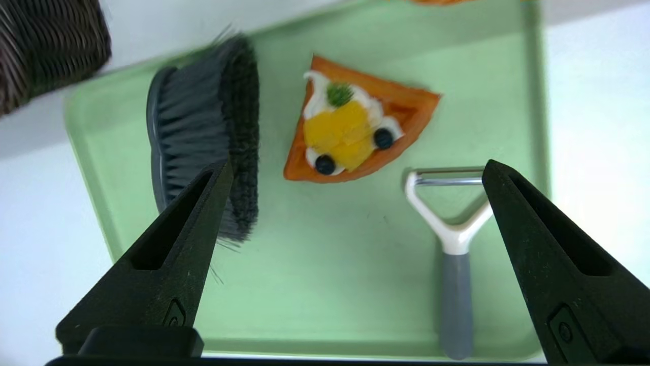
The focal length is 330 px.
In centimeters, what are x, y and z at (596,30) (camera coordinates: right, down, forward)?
(15.8, -9.1, 19.2)

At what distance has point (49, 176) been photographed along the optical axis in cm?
34.1

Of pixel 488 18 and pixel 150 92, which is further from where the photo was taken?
pixel 150 92

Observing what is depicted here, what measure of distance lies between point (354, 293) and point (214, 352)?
165 mm

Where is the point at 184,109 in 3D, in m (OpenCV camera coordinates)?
(-0.095, -0.050, 0.218)

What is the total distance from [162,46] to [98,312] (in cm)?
26.5

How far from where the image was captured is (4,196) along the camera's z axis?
14.44 inches

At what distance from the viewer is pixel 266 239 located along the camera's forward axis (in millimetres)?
284

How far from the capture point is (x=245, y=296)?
11.98 inches

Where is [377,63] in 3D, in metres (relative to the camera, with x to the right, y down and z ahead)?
(0.034, -0.084, 0.227)

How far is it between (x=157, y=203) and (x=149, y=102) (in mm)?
76

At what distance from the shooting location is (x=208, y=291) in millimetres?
315

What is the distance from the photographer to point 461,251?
0.745ft

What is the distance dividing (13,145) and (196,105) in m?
0.278

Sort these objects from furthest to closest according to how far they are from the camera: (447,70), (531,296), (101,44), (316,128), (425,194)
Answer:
(101,44), (425,194), (447,70), (316,128), (531,296)

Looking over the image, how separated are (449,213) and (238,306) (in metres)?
0.208

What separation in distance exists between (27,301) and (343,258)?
41.0 cm

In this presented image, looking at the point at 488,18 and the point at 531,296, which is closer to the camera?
the point at 531,296

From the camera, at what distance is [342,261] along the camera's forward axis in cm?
26.9

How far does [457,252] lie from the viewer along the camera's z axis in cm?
22.7

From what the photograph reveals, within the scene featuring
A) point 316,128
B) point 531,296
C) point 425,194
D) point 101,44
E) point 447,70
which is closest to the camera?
point 531,296

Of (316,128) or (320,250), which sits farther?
(320,250)

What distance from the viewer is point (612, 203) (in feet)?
0.687
